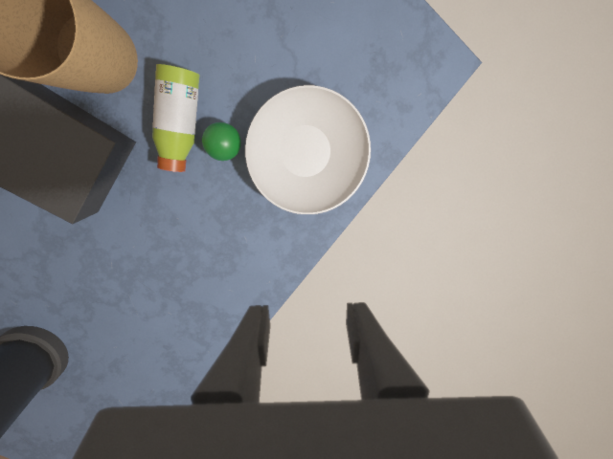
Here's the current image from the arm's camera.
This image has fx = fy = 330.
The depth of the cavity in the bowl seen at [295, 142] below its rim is 1.5 inches.
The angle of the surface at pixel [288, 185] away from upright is 52°.
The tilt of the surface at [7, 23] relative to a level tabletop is 89°.
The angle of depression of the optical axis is 72°.
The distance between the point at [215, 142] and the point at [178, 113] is 1.8 inches.
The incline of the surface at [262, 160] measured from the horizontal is 42°.
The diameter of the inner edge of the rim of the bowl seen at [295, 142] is 5.4 inches.
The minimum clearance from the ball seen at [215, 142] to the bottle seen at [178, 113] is 0.4 inches.
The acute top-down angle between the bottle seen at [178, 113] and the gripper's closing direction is 78°.
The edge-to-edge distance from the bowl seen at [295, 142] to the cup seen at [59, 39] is 5.3 inches.
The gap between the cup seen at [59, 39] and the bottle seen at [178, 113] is 1.0 inches.
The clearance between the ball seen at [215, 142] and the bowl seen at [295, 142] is 0.5 inches.
